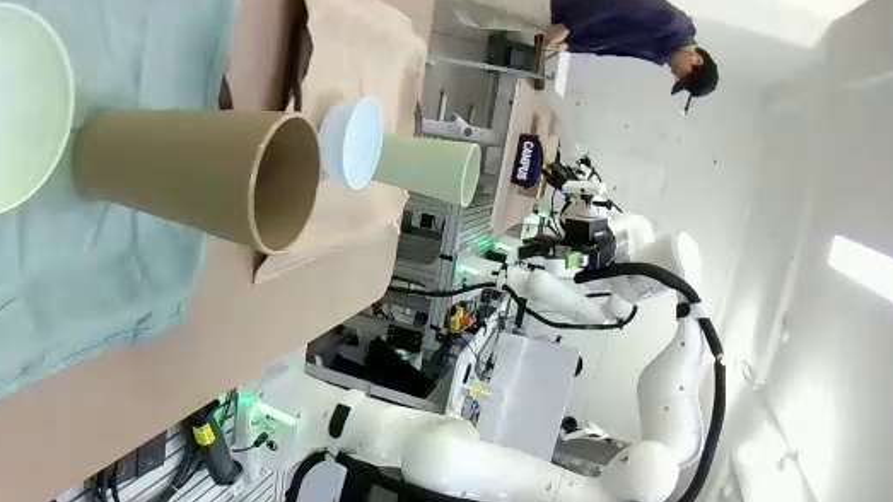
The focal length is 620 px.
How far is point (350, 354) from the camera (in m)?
3.079
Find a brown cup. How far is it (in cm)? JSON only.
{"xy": [236, 175], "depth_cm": 33.6}
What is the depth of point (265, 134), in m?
0.338
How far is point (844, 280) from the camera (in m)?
3.129
